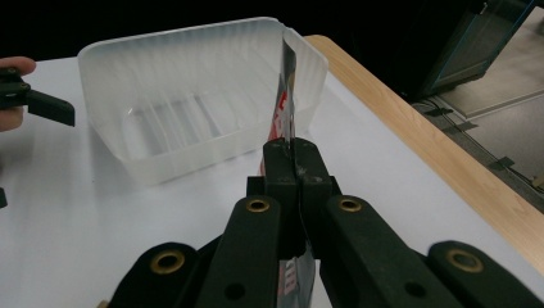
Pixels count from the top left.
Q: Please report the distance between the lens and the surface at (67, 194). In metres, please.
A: 0.275 metres.
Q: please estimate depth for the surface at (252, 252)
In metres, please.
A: 0.056 metres.
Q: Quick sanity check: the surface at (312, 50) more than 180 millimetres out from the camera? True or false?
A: True.
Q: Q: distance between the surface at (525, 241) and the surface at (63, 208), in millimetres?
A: 471 millimetres.
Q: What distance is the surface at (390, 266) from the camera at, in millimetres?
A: 52 millimetres.
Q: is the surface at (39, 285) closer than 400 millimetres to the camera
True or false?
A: True.
